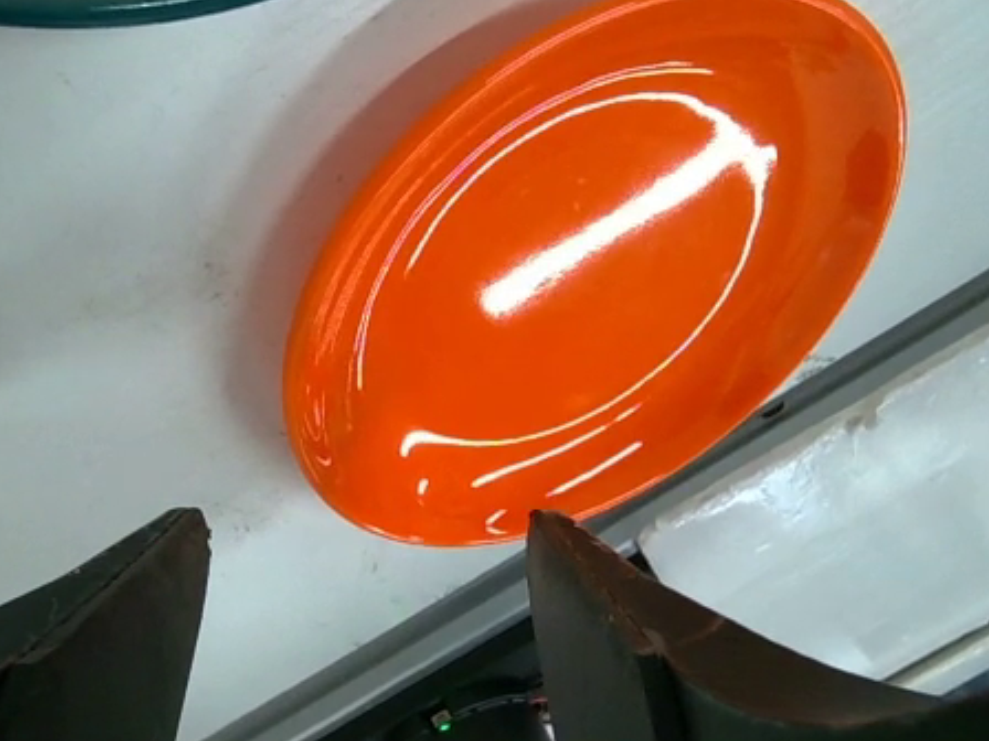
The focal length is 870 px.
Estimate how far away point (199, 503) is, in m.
0.211
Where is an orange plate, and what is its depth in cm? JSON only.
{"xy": [599, 256], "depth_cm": 19.7}
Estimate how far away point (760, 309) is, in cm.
22.8
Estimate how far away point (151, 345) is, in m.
0.171
